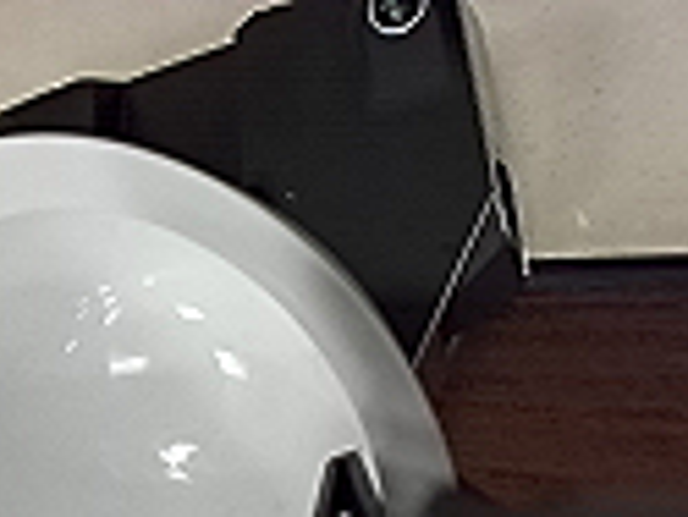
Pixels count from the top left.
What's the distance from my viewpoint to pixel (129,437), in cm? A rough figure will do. 16 cm.
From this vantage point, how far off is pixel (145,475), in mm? 160 mm.
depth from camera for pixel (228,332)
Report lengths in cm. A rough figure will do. 15 cm.
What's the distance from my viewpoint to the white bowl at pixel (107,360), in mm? 161 mm.
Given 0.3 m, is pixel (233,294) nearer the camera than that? Yes.
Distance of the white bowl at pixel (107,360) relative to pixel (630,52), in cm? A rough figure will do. 63 cm.
